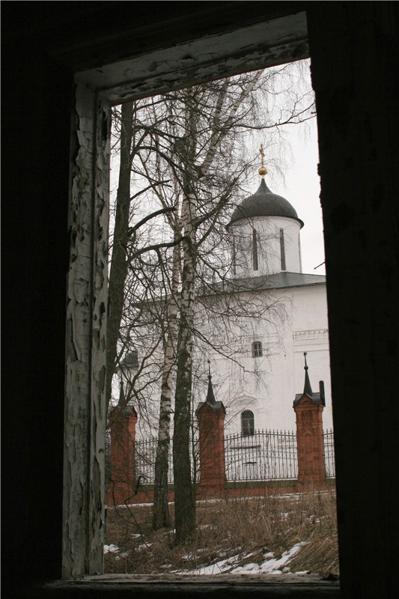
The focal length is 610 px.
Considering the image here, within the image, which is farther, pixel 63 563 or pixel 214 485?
pixel 214 485

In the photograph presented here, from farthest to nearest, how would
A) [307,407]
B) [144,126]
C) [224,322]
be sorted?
[307,407] > [224,322] > [144,126]

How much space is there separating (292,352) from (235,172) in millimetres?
20753

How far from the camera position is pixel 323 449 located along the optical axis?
1533 cm

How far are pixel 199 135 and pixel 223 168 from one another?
589 mm

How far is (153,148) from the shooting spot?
7227 millimetres

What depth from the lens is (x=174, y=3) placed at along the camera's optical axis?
3.35ft

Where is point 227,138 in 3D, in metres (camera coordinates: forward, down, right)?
(8.28, -2.19, 0.39)

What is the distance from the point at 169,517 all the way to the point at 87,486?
757 centimetres

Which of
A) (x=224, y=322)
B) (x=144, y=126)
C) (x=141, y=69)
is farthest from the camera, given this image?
(x=224, y=322)

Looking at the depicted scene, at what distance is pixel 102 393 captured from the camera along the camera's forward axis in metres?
1.20

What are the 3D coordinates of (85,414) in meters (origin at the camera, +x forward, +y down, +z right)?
(1.13, 0.21, -0.21)

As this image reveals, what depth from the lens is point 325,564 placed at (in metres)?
5.80

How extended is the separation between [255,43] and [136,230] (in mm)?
6802

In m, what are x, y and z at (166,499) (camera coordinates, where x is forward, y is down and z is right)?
(8.02, 2.63, -0.43)

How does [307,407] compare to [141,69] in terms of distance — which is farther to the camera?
[307,407]

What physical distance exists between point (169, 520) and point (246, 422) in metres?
20.4

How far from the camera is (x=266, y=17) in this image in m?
1.00

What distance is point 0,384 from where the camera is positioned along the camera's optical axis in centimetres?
106

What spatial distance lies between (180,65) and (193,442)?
746 centimetres

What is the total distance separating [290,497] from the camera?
9.73 meters

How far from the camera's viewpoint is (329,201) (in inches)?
33.7

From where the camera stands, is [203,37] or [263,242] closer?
[203,37]
